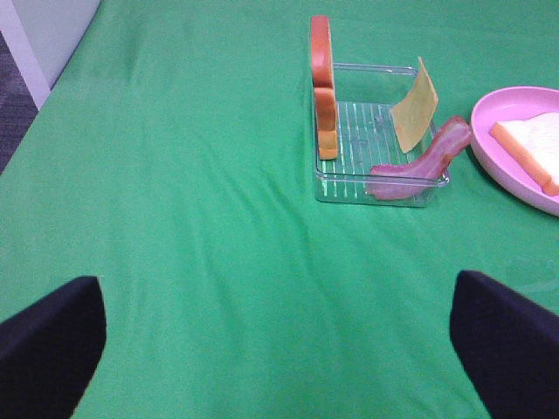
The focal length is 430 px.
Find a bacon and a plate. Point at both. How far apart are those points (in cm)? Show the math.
Bacon: at (452, 137), depth ≈ 43.0 cm
Plate: at (519, 102), depth ≈ 56.6 cm
Gap across the image ≈ 15.3 cm
Depth gap = 56.6 - 43.0 = 13.6 cm
Total distance = √(gap across the image² + depth gap²) = √(15.3² + 13.6²) = 20.5 cm
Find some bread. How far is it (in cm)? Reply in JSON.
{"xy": [530, 140], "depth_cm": 50.1}
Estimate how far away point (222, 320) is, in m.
0.37
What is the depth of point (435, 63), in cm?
64.5
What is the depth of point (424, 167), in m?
0.46
